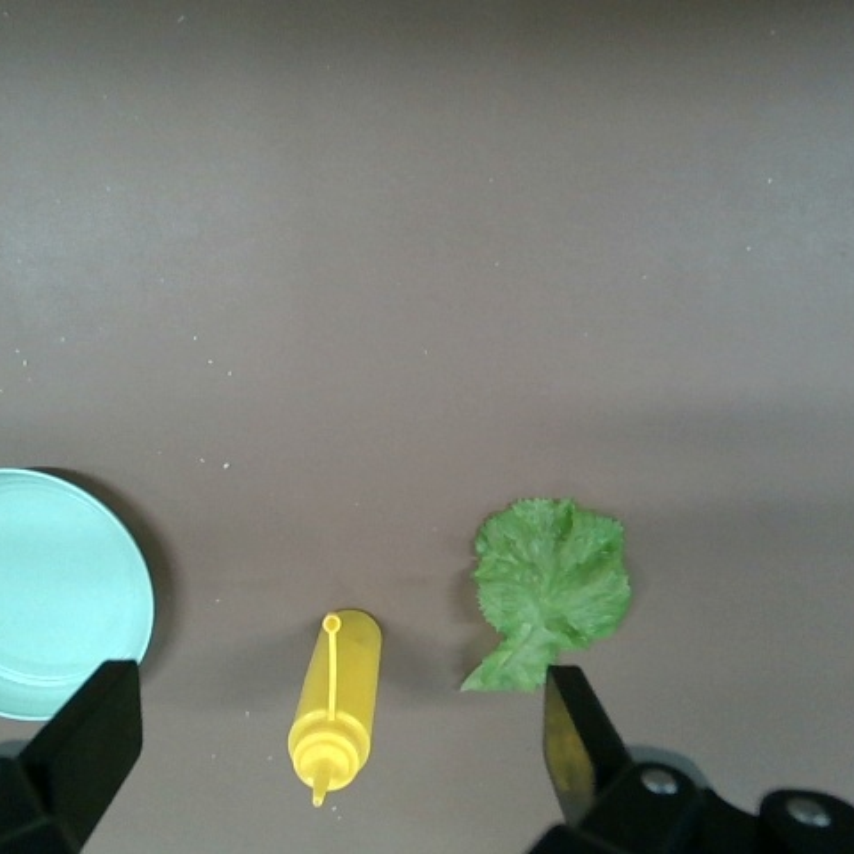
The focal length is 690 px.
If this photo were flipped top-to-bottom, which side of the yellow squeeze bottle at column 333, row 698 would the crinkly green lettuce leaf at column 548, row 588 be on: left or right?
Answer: right
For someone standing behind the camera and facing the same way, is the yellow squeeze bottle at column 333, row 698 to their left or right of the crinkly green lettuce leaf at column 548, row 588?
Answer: left
